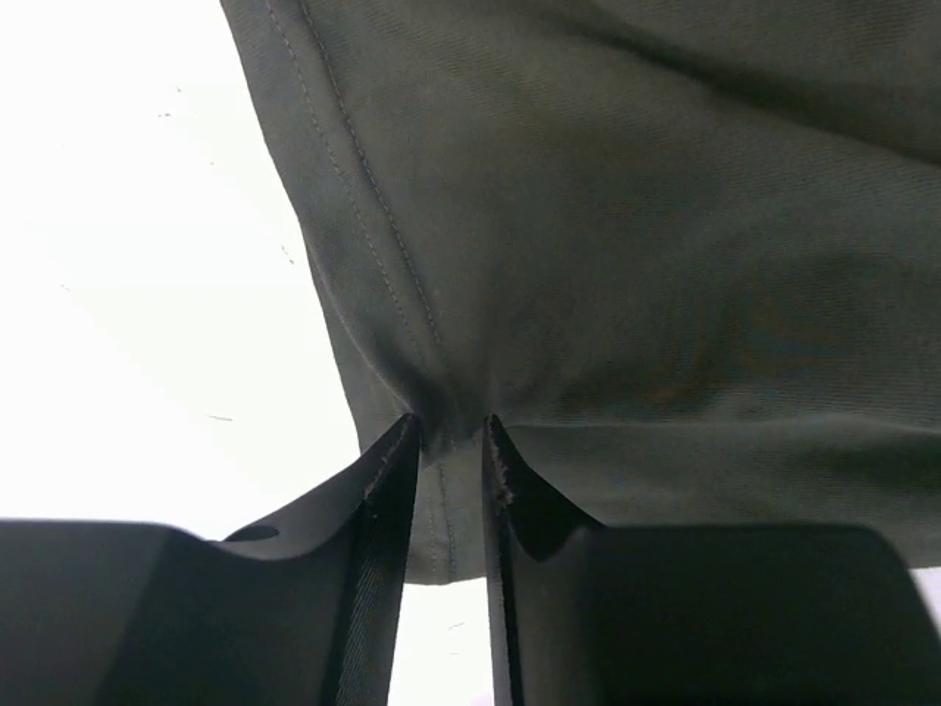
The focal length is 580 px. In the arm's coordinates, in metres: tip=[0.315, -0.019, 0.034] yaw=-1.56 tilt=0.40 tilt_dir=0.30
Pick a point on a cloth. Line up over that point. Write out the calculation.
Cloth: pixel (635, 228)
Going straight down, the gripper lands at: (452, 403)
Gap right in the picture ≈ 0.042 m
Gap up in the picture ≈ 0.050 m
Picture right, in the arm's axes = (cos(yaw), sin(yaw)) = (cos(-1.56), sin(-1.56)) = (0.011, -1.000)
Picture up, in the arm's axes = (-sin(yaw), cos(yaw)) = (1.000, 0.011)
Move = gap right × picture right + gap up × picture up = 0.042 × (0.011, -1.000) + 0.050 × (1.000, 0.011) = (0.050, -0.041) m
Goal = tip + move = (0.315, -0.019) + (0.050, -0.041) = (0.365, -0.060) m
Distance to move = √(0.050² + (-0.041)²) = 0.065 m
Already lined up (within 0.02 m)? 0.065 ≥ 0.02, so no
